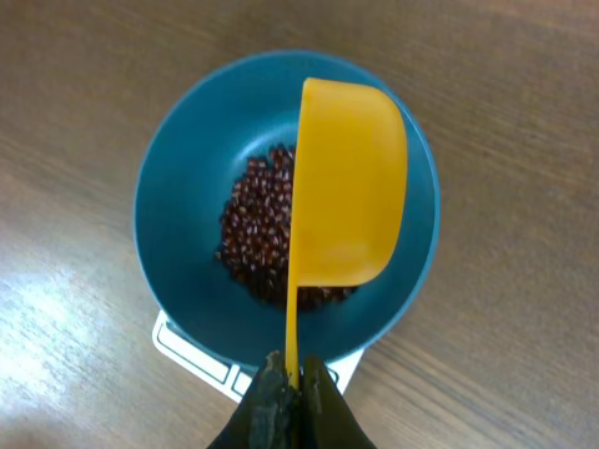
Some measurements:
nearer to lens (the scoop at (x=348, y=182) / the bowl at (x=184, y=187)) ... the scoop
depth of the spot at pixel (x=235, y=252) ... 275 millimetres
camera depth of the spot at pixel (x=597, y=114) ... 265 millimetres
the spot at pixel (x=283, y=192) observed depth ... 273 millimetres
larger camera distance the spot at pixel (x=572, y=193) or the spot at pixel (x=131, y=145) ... the spot at pixel (x=131, y=145)
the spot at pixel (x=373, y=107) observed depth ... 107 millimetres
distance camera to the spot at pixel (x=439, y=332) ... 281 millimetres
